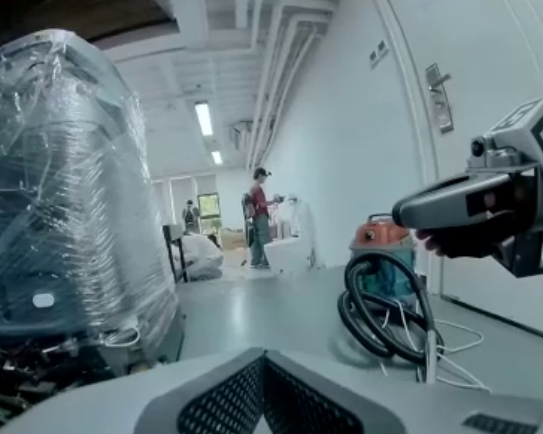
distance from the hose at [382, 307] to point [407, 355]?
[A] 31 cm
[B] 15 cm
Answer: [A] 31 cm
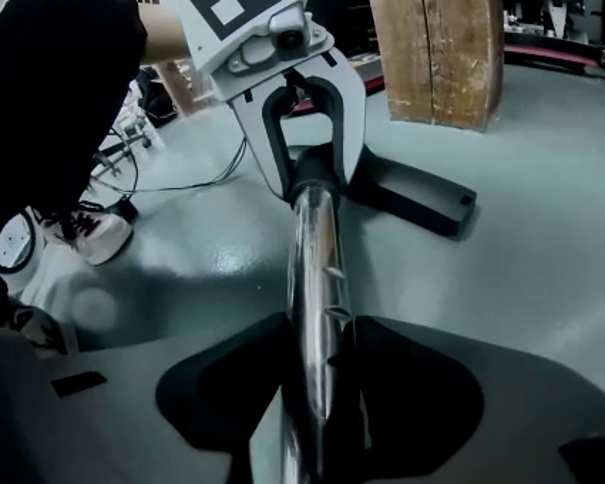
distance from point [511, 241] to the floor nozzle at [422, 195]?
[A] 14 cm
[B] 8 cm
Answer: [B] 8 cm
